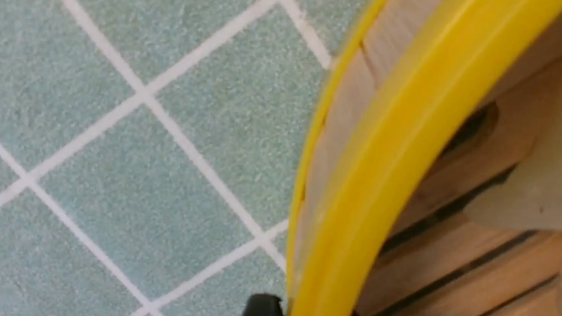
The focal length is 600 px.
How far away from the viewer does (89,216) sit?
156 mm

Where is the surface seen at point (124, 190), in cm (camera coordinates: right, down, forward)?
(-4.0, 0.8, 15.3)

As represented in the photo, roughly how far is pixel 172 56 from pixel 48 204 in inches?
2.08

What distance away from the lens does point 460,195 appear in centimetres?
11.8

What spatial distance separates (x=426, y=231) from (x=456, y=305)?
0.066 ft

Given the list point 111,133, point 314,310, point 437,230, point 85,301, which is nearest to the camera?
point 314,310

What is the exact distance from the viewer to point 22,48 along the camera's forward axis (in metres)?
0.139

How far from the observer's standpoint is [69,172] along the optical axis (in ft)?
0.496

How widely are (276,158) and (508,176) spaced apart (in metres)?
0.055

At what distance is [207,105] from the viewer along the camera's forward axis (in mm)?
143

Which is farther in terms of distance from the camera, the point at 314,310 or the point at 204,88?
the point at 204,88

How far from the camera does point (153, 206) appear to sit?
6.07 inches

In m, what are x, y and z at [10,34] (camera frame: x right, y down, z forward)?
(-0.061, -0.028, 0.138)

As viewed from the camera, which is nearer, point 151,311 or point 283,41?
point 283,41

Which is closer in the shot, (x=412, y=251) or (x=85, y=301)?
(x=412, y=251)

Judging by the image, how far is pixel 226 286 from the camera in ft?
0.536

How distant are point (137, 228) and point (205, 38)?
5.4 cm

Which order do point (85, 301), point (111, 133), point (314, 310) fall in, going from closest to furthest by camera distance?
point (314, 310), point (111, 133), point (85, 301)

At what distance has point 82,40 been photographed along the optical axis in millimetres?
138

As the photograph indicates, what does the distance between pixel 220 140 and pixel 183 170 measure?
1.3cm

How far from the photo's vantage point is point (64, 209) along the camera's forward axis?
0.510 ft

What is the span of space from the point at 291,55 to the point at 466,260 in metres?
0.059

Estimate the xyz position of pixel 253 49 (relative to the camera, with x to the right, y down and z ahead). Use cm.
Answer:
(-0.6, -2.5, 13.7)
